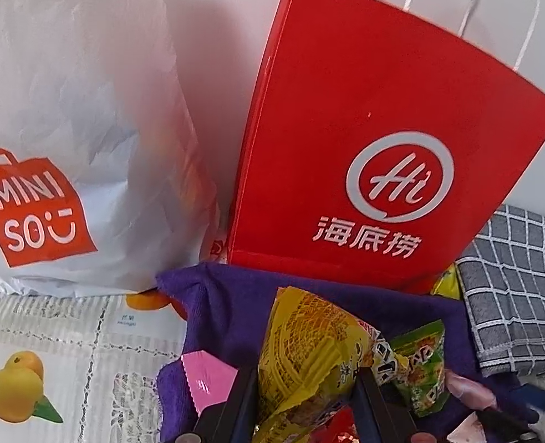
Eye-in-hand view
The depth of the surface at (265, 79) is 19.2 cm.
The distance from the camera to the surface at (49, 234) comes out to 20.8 cm.
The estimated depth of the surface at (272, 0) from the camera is 24.2 cm.
